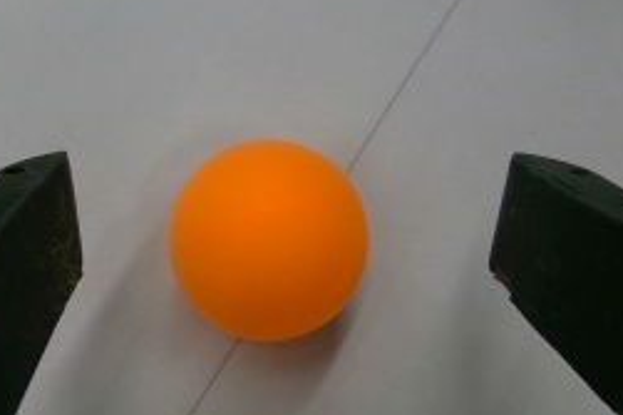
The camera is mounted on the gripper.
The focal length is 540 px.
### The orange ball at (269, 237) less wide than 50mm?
Yes

